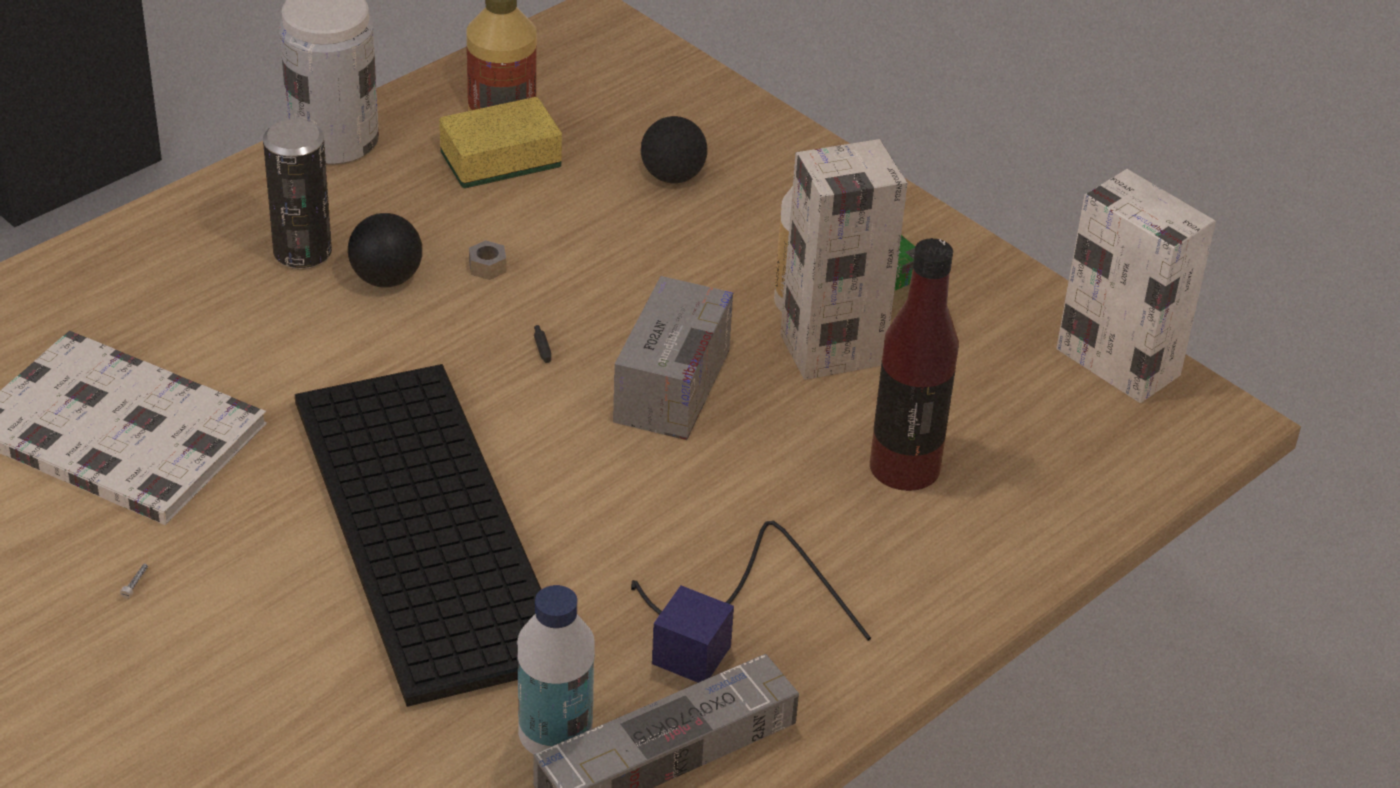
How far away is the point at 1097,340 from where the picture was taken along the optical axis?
2153 mm

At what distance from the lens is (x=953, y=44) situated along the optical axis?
12.775 ft

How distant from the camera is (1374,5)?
4.033m

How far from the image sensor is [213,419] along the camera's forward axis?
2062 mm

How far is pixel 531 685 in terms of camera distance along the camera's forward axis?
69.98 inches

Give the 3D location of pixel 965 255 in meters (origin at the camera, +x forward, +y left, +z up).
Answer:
(2.294, -0.246, 0.128)

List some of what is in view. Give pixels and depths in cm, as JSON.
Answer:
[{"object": "ball", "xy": [385, 250], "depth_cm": 217.7}, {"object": "box", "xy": [672, 357], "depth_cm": 206.5}]

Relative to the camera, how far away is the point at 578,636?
69.34 inches

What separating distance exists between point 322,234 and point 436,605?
0.453 metres

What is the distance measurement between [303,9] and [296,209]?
0.213 meters

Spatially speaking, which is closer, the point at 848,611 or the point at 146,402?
the point at 848,611

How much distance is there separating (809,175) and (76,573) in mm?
671

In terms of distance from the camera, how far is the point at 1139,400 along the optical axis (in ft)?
7.046

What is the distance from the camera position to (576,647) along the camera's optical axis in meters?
1.760

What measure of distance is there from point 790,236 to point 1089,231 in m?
0.254

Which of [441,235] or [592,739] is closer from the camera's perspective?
[592,739]

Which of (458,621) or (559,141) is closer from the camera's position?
(458,621)

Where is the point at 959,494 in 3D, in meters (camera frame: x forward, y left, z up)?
(2.054, -0.216, -0.083)
